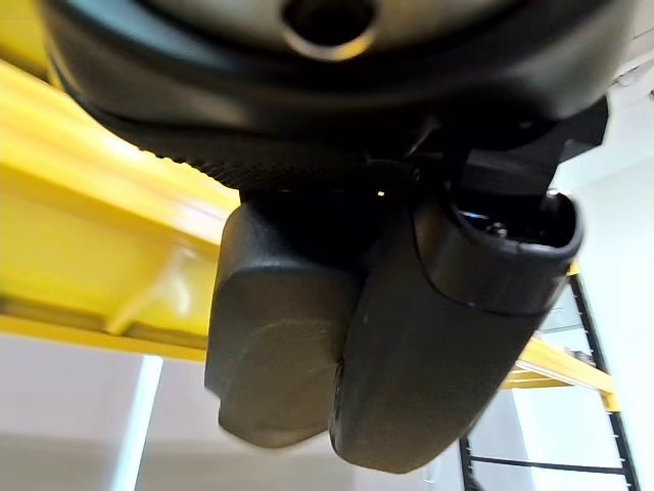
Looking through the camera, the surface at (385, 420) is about 0.082 meters away.
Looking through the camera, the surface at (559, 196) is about 0.062 meters away.
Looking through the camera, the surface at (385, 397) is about 0.078 meters away.
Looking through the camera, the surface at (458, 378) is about 0.072 meters away.
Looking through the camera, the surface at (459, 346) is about 0.068 meters away.
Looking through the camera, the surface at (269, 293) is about 0.078 meters away.
